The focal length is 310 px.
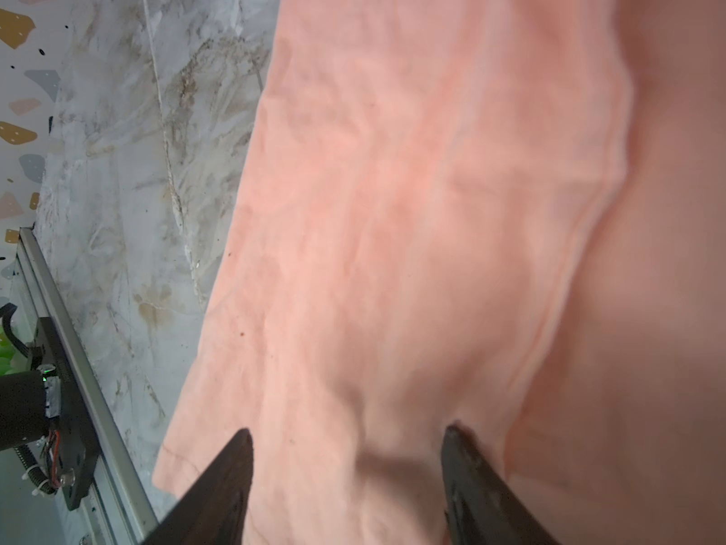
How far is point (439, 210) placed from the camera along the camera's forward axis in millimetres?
100

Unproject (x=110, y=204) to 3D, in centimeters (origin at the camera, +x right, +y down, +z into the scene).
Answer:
(-22.6, -5.7, 26.2)

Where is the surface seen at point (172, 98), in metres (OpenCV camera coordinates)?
(-0.134, -0.114, 0.208)

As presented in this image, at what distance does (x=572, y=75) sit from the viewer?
8.4 centimetres

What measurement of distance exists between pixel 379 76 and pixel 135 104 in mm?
237

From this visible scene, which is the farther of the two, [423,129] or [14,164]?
[14,164]

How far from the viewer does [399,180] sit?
10.8cm

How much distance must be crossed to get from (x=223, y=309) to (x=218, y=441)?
0.064 metres

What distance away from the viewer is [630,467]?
78mm

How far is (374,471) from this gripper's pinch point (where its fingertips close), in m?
0.024

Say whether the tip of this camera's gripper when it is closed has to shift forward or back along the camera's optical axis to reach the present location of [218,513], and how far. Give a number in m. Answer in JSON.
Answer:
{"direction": "back", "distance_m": 0.027}

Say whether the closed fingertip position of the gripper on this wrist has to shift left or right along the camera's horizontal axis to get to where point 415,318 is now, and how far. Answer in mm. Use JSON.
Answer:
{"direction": "right", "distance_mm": 23}

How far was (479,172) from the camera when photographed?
96 mm

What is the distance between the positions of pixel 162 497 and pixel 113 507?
0.081 meters

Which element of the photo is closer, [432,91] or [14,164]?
[432,91]

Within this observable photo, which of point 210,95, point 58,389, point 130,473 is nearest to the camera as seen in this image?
point 210,95

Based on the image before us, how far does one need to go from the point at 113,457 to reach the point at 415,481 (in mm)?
265

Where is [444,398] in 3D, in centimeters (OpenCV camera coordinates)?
(2.6, 3.8, 9.9)

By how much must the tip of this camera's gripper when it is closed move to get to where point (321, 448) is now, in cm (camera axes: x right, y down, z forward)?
(-1.1, 1.5, 2.6)

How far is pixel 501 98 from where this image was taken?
0.093 m

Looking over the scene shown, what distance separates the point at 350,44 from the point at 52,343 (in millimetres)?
407

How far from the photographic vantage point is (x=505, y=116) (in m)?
0.092

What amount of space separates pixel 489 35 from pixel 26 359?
0.541 meters

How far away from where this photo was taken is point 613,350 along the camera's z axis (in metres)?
0.080

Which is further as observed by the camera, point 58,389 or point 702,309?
point 58,389

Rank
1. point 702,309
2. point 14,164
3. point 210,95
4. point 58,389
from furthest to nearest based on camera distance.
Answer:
point 14,164 → point 58,389 → point 210,95 → point 702,309

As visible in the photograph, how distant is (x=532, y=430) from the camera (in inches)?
3.48
